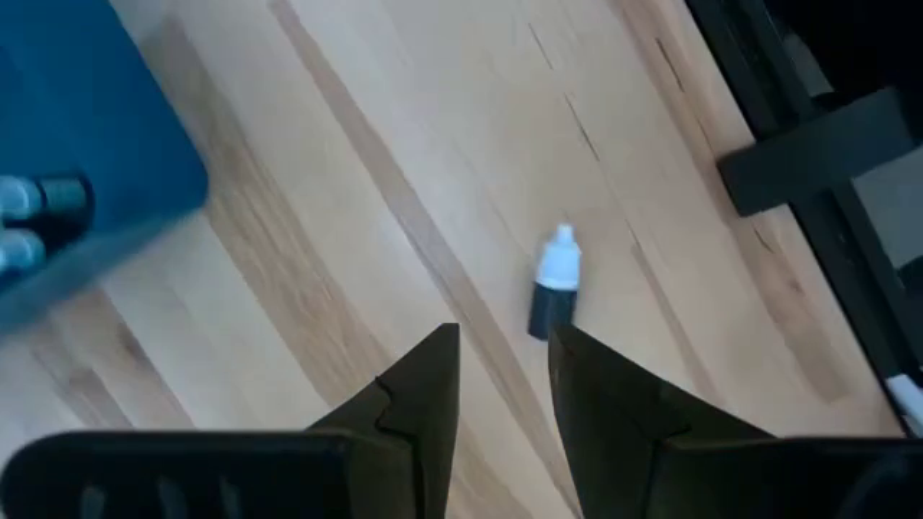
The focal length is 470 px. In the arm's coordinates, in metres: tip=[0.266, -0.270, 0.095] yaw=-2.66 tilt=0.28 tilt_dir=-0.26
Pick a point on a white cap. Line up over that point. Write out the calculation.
White cap: pixel (555, 281)
Going straight down, the gripper lands at: (534, 276)
Error right in the image ≈ 0.008 m
Error up in the image ≈ -0.001 m
Image right, in the arm's axes = (cos(yaw), sin(yaw)) = (cos(-2.66), sin(-2.66)) = (-0.886, -0.463)
Image up, in the arm's axes = (-sin(yaw), cos(yaw)) = (0.463, -0.886)
Move = error right × image right + error up × image up = 0.008 × (-0.886, -0.463) + (-0.001) × (0.463, -0.886) = (-0.008, -0.003) m
New position = tip + move = (0.266, -0.270) + (-0.008, -0.003) = (0.258, -0.273) m
Length of the move = √((-0.008)² + (-0.003)²) = 0.009 m
Lined up already (within 0.02 m)? 0.009 < 0.02, so yes
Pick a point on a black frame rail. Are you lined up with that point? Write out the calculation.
Black frame rail: pixel (808, 144)
Going straight down, the gripper lands at: (534, 276)
Error right in the image ≈ 0.098 m
Error up in the image ≈ 0.051 m
Image right, in the arm's axes = (cos(yaw), sin(yaw)) = (cos(-2.66), sin(-2.66)) = (-0.886, -0.463)
Image up, in the arm's axes = (-sin(yaw), cos(yaw)) = (0.463, -0.886)
Move = error right × image right + error up × image up = 0.098 × (-0.886, -0.463) + 0.051 × (0.463, -0.886) = (-0.063, -0.091) m
New position = tip + move = (0.266, -0.270) + (-0.063, -0.091) = (0.203, -0.361) m
Length of the move = √((-0.063)² + (-0.091)²) = 0.111 m
Lined up (within 0.02 m)? 0.111 ≥ 0.02, so no
